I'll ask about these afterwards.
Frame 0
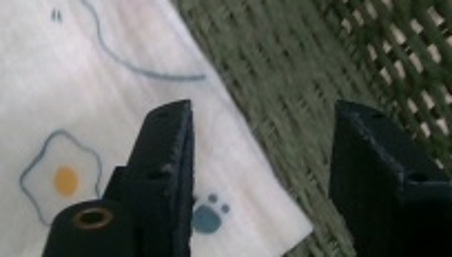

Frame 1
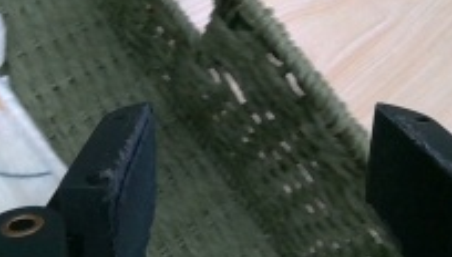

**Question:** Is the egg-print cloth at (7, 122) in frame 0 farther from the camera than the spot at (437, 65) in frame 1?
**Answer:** no

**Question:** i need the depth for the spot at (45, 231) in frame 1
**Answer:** 6.7cm

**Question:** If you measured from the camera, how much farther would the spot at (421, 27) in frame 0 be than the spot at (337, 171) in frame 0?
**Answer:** 6.8cm

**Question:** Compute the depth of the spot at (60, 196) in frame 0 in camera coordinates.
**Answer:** 16.2cm

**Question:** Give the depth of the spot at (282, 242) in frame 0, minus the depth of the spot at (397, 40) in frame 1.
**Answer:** -13.7cm

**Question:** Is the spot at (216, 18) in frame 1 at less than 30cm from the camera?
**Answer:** yes

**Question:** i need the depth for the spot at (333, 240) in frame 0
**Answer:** 20.2cm

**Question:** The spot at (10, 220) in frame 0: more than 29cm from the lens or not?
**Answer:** no

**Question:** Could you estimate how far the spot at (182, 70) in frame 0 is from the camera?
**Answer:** 17.6cm

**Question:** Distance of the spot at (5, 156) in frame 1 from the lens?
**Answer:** 21.0cm

